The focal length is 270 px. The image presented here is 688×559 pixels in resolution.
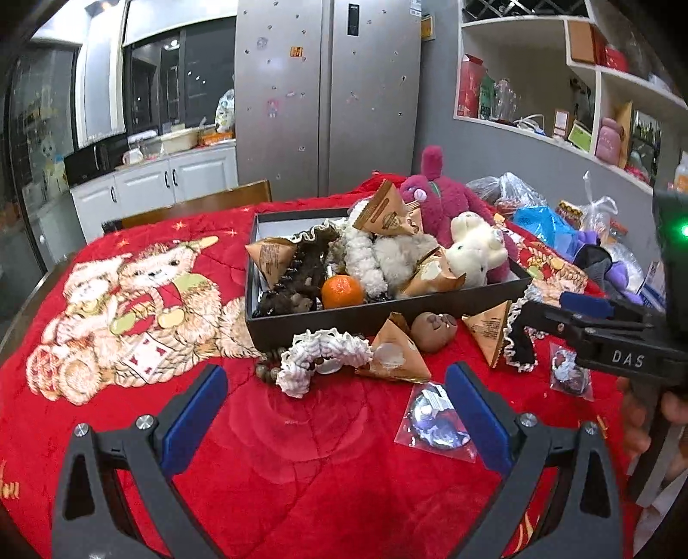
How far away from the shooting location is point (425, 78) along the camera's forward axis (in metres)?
1.008

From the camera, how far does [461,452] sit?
14.3 centimetres

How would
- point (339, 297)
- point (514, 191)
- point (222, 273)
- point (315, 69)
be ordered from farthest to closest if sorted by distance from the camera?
1. point (315, 69)
2. point (514, 191)
3. point (222, 273)
4. point (339, 297)

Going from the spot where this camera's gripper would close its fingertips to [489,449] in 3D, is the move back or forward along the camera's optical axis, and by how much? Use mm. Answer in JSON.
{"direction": "back", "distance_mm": 68}

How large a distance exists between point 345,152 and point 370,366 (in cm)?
121.3

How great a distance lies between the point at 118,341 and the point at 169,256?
0.166 meters

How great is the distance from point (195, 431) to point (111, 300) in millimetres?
301

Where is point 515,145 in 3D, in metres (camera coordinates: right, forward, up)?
(0.638, 0.687, 0.508)

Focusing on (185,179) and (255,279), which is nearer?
(255,279)

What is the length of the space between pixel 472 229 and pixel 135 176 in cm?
184.9

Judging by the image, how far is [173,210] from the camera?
1.793 ft

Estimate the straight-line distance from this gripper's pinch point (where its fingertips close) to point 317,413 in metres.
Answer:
0.070

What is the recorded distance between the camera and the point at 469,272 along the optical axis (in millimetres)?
234

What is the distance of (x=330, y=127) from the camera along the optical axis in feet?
3.534

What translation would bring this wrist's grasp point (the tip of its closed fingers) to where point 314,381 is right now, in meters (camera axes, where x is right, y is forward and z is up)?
(-0.018, 0.064, -0.038)

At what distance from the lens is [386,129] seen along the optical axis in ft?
3.725

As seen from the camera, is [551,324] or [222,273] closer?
[551,324]

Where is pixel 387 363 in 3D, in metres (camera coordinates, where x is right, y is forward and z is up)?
(0.037, 0.188, -0.056)

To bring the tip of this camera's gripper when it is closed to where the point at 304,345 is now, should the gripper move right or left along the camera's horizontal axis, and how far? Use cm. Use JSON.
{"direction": "left", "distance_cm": 2.1}

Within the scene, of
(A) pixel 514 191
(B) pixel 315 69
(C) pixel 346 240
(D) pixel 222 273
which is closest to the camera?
(C) pixel 346 240

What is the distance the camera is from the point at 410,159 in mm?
1266

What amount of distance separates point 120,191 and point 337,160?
1.439 meters

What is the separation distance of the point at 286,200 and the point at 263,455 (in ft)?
4.111

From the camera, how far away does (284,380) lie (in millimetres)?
162

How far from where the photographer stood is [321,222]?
37.4cm

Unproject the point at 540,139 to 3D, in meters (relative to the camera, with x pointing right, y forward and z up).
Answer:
(0.668, 0.573, 0.486)

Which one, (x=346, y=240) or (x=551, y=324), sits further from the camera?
(x=346, y=240)
